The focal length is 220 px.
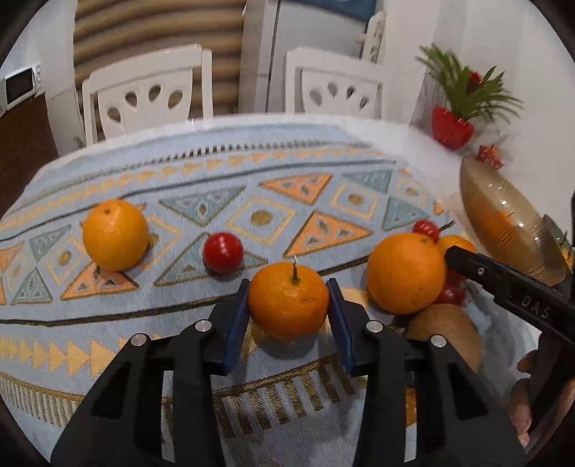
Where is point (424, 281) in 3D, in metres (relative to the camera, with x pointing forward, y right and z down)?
(0.114, 0.083, 0.032)

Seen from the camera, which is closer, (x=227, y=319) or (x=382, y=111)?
(x=227, y=319)

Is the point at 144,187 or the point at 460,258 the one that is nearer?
the point at 460,258

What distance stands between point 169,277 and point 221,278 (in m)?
0.04

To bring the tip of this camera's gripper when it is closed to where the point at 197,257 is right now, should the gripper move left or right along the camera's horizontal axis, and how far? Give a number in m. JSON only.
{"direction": "left", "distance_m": 0.067}

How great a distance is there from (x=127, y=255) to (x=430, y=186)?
365 mm

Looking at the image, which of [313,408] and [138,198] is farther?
[138,198]

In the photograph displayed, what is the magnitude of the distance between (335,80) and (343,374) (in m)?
0.67

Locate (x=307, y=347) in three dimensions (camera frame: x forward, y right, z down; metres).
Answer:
(0.122, 0.012, 0.072)

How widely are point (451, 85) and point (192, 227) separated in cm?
73.1

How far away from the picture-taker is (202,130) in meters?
0.33

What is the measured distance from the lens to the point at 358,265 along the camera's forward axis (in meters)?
0.17

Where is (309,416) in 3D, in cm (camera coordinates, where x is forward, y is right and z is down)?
(9.1, 1.2, 10.4)

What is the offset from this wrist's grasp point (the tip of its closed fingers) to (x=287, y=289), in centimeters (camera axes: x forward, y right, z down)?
(-3.3, 0.0, -0.8)

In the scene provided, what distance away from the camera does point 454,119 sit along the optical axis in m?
0.45

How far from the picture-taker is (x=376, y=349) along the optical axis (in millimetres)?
66

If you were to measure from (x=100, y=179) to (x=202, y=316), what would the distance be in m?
0.23

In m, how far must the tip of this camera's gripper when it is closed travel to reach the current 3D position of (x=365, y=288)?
0.06

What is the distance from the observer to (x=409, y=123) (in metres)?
0.60

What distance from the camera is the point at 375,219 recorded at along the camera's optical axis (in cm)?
20.6

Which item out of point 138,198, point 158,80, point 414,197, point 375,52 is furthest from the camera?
point 375,52

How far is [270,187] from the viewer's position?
21.6cm

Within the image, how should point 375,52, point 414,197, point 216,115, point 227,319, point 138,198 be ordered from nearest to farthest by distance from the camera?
point 227,319
point 138,198
point 414,197
point 375,52
point 216,115

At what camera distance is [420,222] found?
0.619ft

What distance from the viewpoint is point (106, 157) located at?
256mm

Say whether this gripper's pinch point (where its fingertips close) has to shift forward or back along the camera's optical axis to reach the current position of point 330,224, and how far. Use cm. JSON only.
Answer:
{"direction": "forward", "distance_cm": 6.4}

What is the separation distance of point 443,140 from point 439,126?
0.05 m
